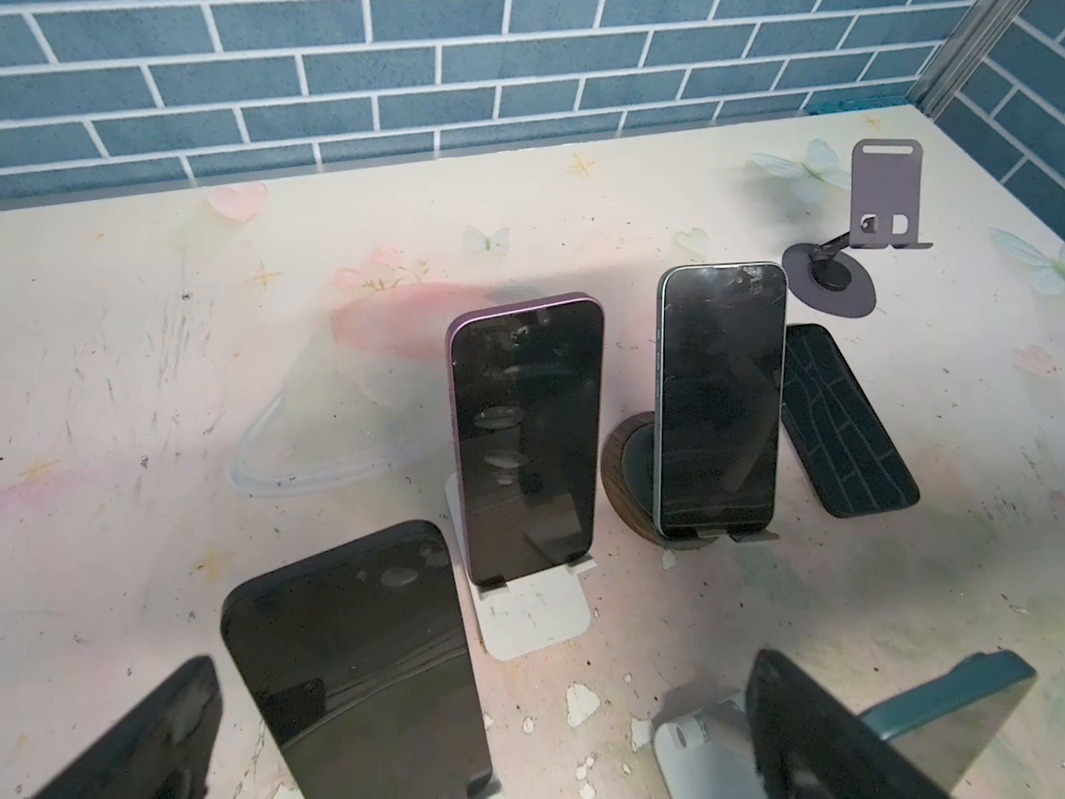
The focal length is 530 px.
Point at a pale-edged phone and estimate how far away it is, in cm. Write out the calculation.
Pixel: (718, 301)
Edge pixels: (715, 531), (722, 264)
Size in the image = √((722 − 715)² + (531 − 264)²) = 267 px
Real size ≈ 14.3 cm
Distance = focal length × real size / size in the image = 530 × 14.3 / 267 = 28.4 cm
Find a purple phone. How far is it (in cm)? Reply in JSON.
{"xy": [523, 351], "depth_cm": 22.8}
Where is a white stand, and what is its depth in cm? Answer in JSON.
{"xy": [533, 612], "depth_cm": 31.4}
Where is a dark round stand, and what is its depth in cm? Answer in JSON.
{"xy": [628, 444], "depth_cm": 37.1}
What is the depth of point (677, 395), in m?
0.294
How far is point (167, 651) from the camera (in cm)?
29.6
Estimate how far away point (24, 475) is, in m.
0.342
